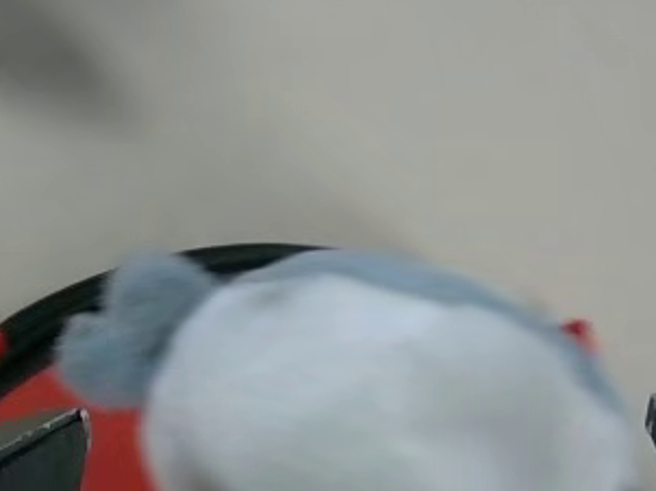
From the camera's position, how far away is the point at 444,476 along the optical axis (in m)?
0.11

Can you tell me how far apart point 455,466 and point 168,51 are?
16.6cm

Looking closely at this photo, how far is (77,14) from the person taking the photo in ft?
0.78

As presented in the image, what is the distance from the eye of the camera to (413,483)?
0.11 meters

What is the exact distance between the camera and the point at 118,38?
9.41 inches

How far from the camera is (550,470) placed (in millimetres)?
117

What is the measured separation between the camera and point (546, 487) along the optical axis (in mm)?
116

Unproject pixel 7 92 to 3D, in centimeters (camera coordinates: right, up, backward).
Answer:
(-8.3, 4.0, -22.2)

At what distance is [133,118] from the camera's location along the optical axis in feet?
0.75

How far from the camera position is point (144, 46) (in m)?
0.24

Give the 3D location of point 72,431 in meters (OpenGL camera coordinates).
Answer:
(-0.029, -0.021, -0.094)

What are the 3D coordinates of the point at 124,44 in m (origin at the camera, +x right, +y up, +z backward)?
(-0.056, 0.055, -0.239)

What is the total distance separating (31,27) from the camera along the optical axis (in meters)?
0.23
